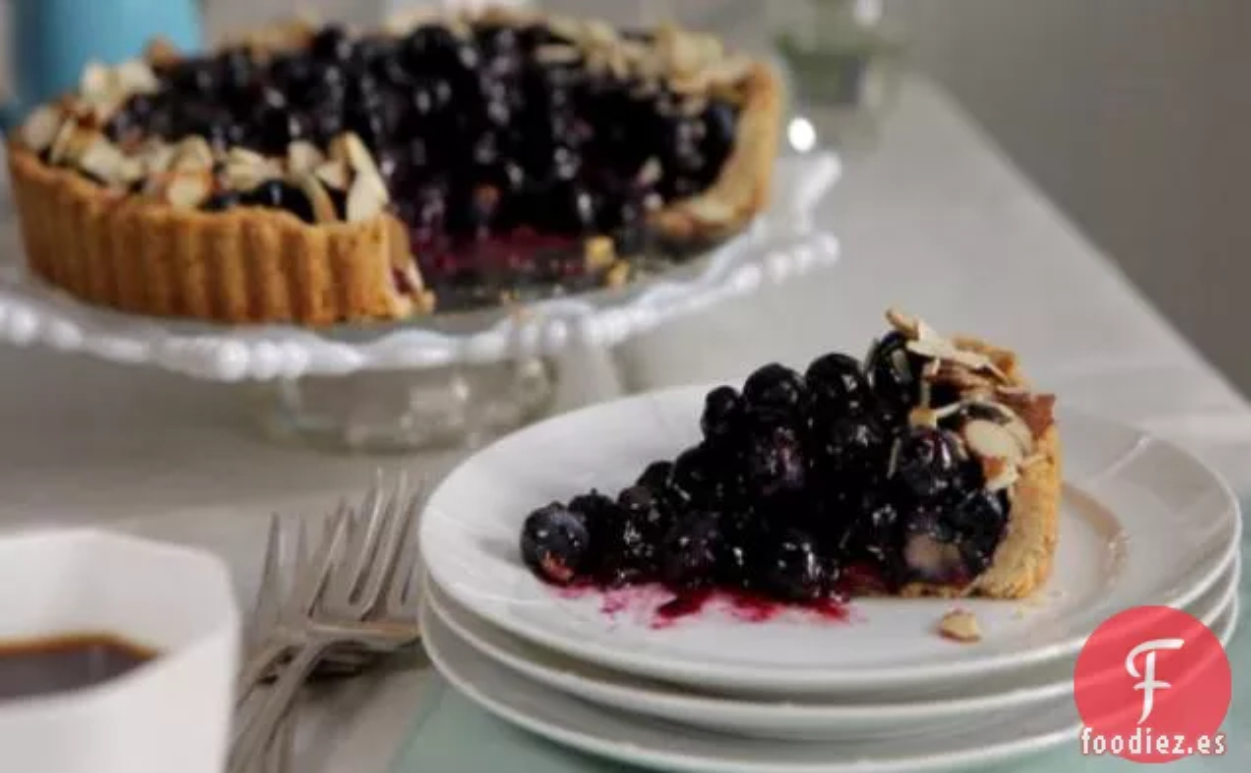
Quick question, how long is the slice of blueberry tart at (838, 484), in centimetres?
Approx. 11.9 cm.
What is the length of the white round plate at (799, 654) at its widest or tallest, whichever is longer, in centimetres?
Approx. 16.9 cm.
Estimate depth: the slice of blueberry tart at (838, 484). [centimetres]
Approx. 58.7 cm.
